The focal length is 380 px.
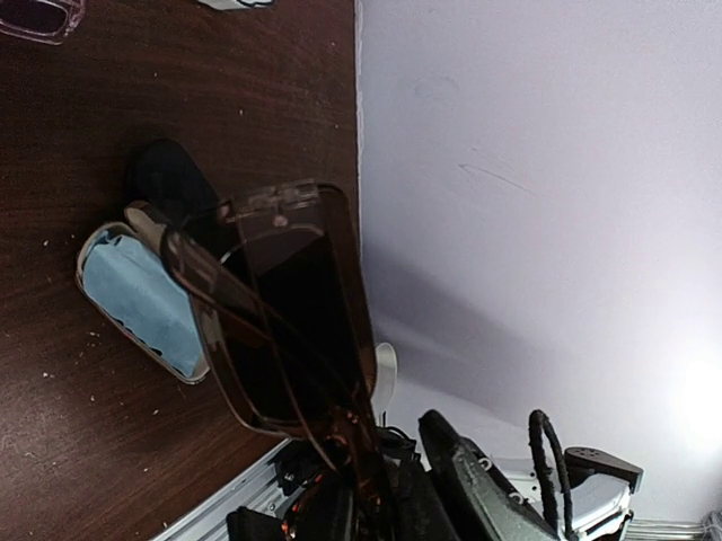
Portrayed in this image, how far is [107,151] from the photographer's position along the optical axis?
0.738ft

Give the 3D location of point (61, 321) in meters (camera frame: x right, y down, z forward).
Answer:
(-0.217, 0.028, 0.204)

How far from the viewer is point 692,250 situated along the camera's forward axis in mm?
428

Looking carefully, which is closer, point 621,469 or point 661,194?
point 621,469

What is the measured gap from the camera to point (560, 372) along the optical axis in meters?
0.556

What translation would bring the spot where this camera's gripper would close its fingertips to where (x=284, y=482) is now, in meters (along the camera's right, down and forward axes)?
(-0.112, 0.206, 0.341)

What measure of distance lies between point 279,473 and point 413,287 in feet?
1.200

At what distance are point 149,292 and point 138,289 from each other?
0.011 meters

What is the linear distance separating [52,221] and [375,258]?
1.698ft

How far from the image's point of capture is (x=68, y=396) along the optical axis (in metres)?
0.206

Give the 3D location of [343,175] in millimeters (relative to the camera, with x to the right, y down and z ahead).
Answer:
(-40, -155, 536)

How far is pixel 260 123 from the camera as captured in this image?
0.372 meters

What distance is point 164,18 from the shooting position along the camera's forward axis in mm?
240

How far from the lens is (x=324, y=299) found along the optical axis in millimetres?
81

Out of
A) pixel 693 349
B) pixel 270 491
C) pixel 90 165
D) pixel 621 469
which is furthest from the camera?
pixel 693 349

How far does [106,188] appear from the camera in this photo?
9.03 inches

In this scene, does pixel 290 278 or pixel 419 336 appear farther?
pixel 419 336

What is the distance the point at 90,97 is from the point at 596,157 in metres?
0.605

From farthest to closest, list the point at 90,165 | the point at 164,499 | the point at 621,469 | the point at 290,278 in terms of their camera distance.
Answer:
the point at 621,469 > the point at 164,499 > the point at 90,165 > the point at 290,278

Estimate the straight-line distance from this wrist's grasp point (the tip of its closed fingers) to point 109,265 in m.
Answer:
0.235

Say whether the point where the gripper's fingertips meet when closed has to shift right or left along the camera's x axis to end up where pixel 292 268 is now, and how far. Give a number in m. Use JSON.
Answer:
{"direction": "left", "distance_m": 0.018}

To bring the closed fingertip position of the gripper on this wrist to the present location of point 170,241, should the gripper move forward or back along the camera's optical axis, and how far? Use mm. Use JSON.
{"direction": "back", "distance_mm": 21}

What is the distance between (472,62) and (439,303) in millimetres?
403

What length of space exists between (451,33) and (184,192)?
0.512 m

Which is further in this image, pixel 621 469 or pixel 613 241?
pixel 613 241

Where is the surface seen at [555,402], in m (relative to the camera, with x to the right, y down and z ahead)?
(0.311, 0.204, 0.568)

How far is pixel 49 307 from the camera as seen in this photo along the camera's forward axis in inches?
7.67
